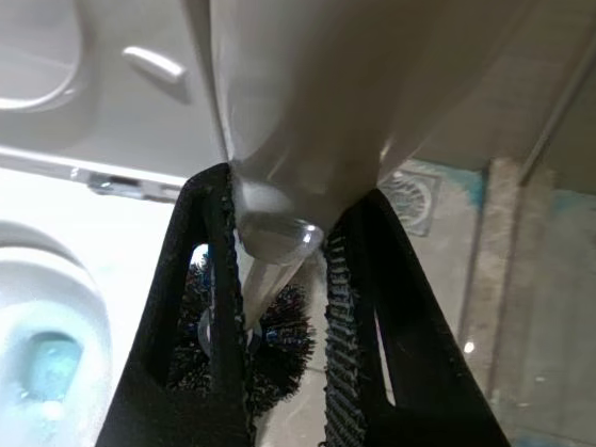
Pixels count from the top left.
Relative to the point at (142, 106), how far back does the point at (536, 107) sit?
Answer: 15.7 inches
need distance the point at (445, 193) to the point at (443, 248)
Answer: 3.6 inches
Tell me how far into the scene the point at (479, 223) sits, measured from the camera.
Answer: 40.8 inches
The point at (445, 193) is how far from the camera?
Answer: 42.7 inches
